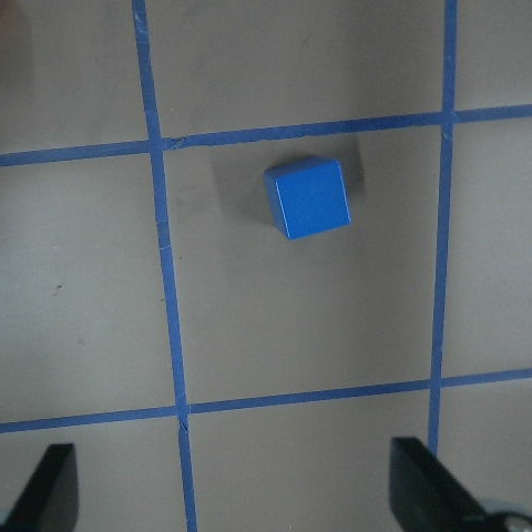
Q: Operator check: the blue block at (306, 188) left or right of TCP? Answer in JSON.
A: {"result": "right"}
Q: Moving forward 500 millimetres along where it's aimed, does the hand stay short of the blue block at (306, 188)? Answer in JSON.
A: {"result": false}
